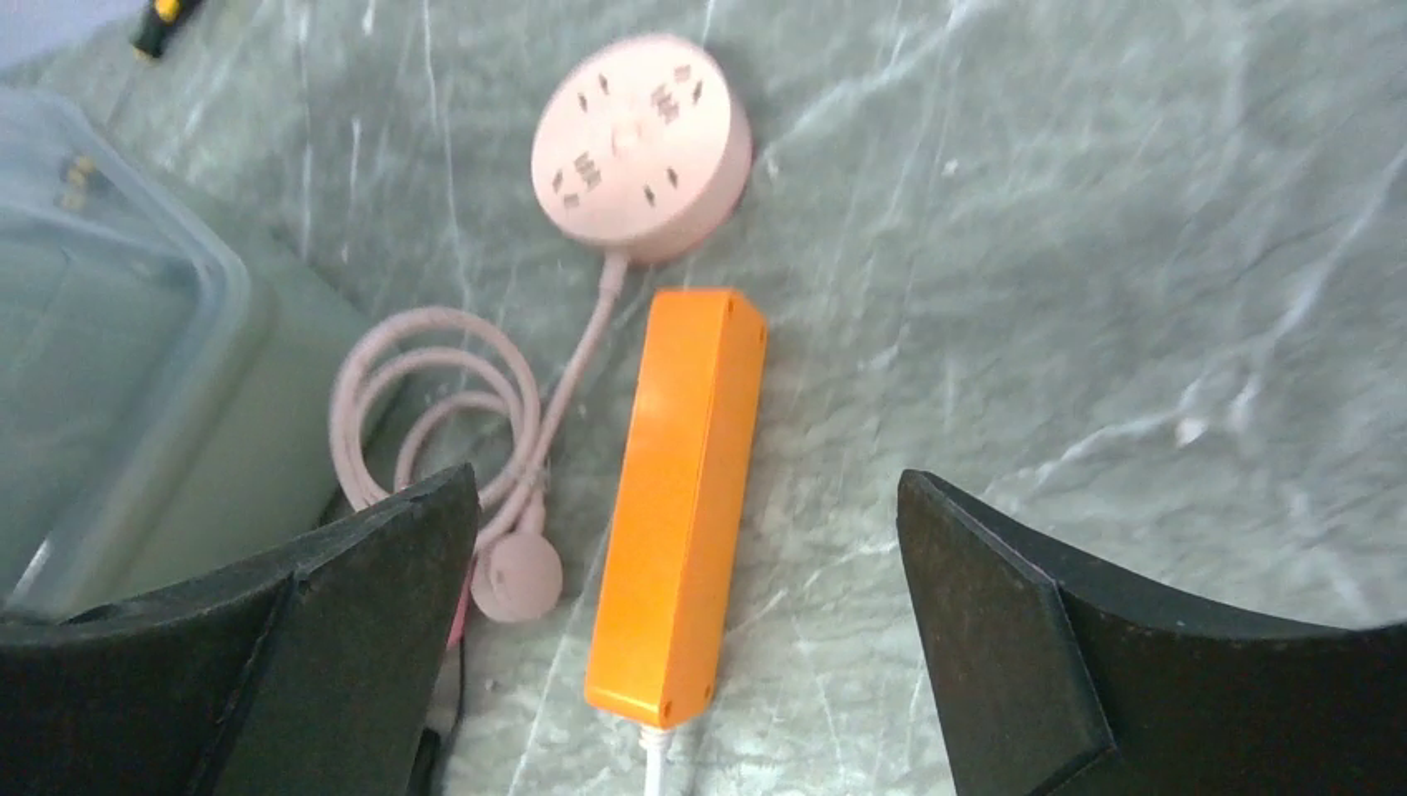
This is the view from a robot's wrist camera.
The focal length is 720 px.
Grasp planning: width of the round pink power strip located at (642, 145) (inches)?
Somewhere near 3.9 inches.
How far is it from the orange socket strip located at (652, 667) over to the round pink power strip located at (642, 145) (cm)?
I get 21.6 centimetres.
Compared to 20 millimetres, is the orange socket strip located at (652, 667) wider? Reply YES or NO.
YES
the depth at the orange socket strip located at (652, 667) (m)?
The camera is 0.246 metres from the orange socket strip located at (652, 667).
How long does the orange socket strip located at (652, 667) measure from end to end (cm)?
It comes to about 15.4 centimetres.
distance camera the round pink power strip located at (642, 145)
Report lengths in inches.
Roughly 12.5 inches from the viewpoint.
